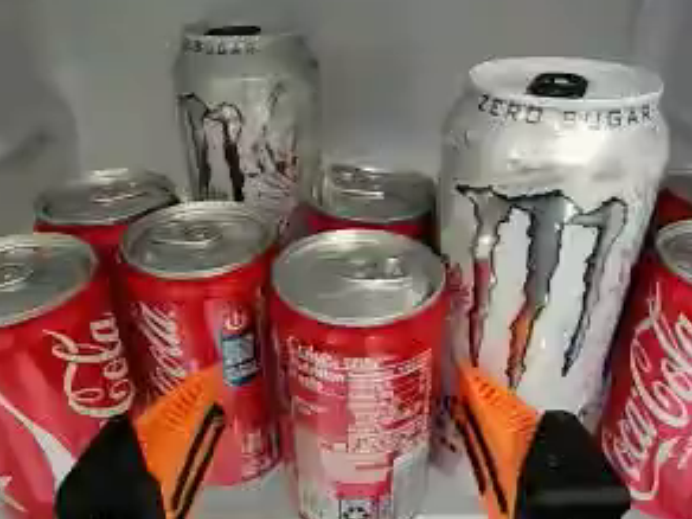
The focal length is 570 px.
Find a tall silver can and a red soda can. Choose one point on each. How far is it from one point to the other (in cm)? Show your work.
Tall silver can: at (558, 143), depth ≈ 16.4 cm
Red soda can: at (356, 309), depth ≈ 15.1 cm
Offset across the image ≈ 7.5 cm
Depth offset = 16.4 − 15.1 = 1.3 cm
Distance = √(offset across the image² + depth offset²) = √(7.5² + 1.3²) = 7.6 cm
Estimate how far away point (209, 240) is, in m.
0.184
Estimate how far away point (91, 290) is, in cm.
17.5
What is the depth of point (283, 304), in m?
0.155
